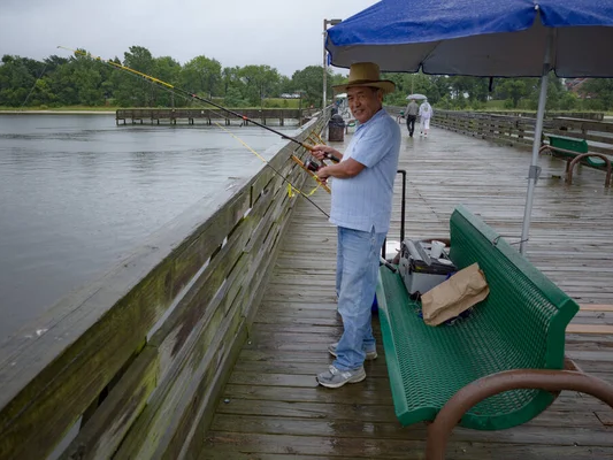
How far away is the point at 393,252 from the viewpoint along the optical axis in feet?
16.5

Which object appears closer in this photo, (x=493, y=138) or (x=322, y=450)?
(x=322, y=450)

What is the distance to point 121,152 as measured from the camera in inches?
1605

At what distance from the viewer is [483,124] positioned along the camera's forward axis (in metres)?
23.4

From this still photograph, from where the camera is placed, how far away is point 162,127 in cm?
7176

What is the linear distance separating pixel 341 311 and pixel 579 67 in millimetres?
2955

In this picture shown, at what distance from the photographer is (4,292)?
12.9m

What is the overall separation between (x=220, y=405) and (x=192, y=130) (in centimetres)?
6641

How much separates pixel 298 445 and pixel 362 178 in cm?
138

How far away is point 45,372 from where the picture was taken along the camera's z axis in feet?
3.50

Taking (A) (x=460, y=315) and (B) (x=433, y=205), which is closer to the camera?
(A) (x=460, y=315)

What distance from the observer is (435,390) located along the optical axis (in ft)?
7.78

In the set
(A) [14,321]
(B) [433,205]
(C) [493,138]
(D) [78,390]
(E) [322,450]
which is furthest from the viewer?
(C) [493,138]

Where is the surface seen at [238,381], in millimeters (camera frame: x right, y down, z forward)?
(-400, 891, 3142)

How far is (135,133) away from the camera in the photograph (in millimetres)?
59912

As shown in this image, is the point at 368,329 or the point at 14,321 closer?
the point at 368,329

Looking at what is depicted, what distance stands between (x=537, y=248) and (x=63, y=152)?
40821mm

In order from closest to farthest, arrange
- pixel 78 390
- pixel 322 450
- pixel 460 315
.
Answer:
1. pixel 78 390
2. pixel 322 450
3. pixel 460 315

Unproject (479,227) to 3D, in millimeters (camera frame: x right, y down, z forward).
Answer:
(1067, -18, 3326)

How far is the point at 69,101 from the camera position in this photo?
51.4 meters

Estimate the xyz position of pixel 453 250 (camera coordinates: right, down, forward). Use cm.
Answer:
(109, 15, 398)

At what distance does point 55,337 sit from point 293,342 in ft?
8.54

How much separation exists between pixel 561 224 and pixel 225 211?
585 cm
